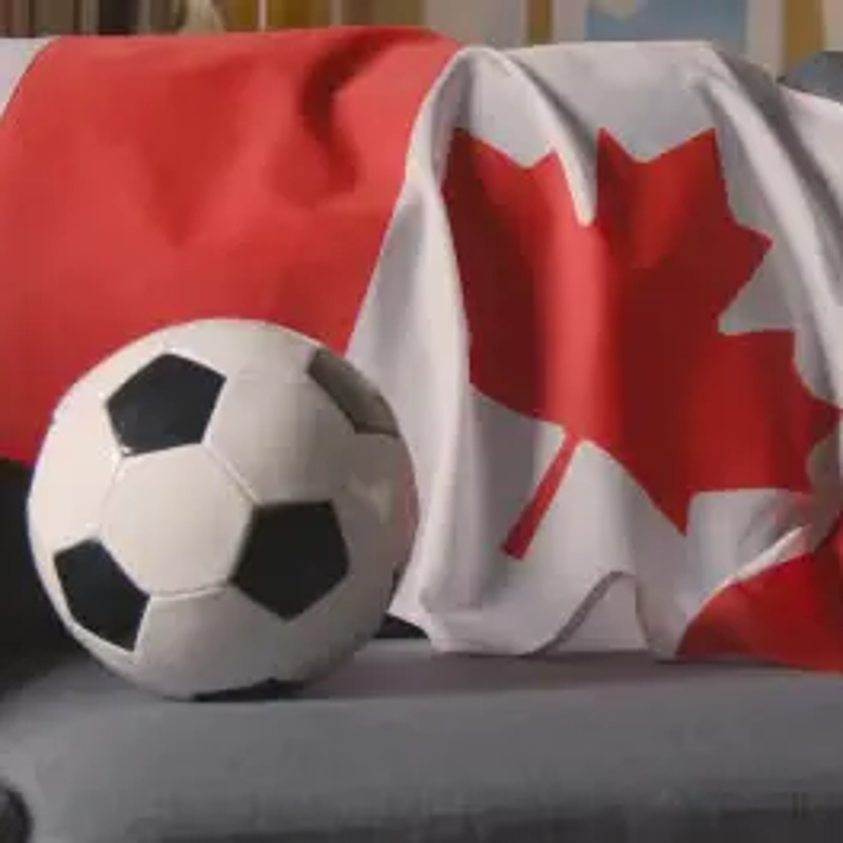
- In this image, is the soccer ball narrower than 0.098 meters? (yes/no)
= no
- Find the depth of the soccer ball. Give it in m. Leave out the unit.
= 1.88
